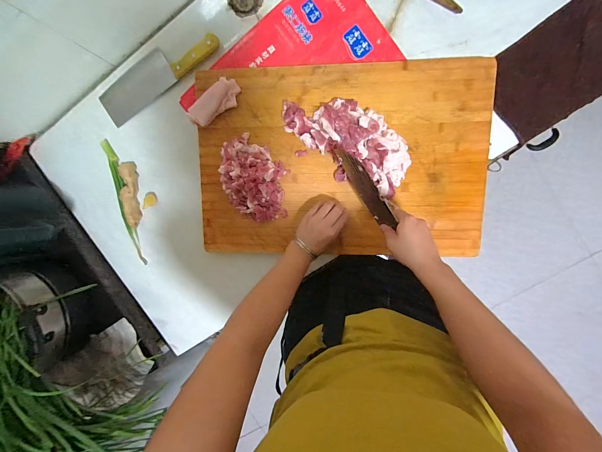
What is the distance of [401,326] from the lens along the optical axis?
1.312 ft

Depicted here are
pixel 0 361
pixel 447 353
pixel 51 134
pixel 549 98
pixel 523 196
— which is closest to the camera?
pixel 447 353

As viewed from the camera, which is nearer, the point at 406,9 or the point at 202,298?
the point at 406,9

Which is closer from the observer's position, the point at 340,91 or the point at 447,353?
the point at 447,353

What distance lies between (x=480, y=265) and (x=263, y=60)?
1240 millimetres

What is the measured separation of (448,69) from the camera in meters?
0.50

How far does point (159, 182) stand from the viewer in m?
0.61

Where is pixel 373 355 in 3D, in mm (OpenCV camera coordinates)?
(97, 174, 361)

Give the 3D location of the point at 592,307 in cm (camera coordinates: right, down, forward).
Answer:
(142.1, 39.9, 131.8)

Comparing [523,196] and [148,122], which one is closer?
[148,122]

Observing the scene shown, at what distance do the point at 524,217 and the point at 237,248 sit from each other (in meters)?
1.27

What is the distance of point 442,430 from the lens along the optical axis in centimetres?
21.9

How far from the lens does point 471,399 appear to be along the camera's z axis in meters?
0.34

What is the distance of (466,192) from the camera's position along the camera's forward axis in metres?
0.53

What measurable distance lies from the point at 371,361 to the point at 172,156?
0.56m

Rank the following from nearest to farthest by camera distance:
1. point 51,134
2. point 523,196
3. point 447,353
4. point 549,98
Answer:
point 447,353 < point 549,98 < point 51,134 < point 523,196

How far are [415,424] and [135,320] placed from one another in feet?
2.05

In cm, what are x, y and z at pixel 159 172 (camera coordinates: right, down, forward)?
(-32.1, -12.2, 61.1)

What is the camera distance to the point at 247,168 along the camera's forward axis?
20.54 inches

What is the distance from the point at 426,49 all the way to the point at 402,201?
11.64 inches

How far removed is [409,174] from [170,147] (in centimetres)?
51.1

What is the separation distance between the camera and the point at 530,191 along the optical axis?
1199 mm

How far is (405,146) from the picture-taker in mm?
512
